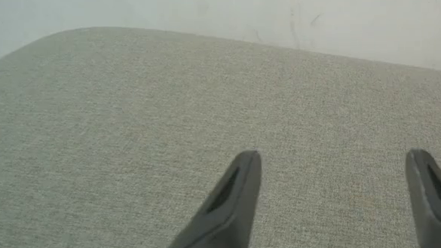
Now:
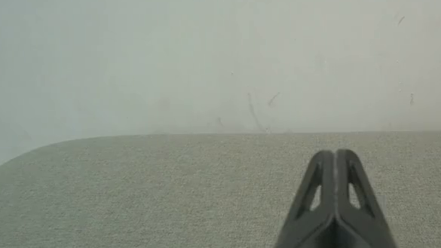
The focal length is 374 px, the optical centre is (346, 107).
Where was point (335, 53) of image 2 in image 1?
out of view
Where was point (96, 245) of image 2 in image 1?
[136, 124]
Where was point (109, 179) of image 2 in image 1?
[148, 66]
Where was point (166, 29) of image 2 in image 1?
out of view
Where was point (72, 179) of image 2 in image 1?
[110, 60]
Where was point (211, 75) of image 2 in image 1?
out of view
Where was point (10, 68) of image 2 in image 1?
out of view
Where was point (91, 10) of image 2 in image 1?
out of view
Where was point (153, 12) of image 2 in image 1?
out of view
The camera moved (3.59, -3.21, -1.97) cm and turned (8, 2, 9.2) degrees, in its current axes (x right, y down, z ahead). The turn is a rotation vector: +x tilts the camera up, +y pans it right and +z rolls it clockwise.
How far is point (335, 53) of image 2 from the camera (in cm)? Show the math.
Match in image 1: out of view, so can't triangulate
Depth by eye ≈ 58.1 cm
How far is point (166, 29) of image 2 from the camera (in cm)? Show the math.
Match in image 1: out of view, so can't triangulate
Depth by eye ≈ 55.6 cm
